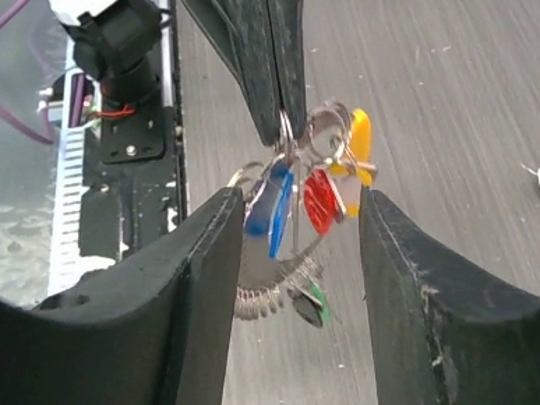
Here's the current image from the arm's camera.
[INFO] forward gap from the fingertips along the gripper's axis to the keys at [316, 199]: 0.036 m
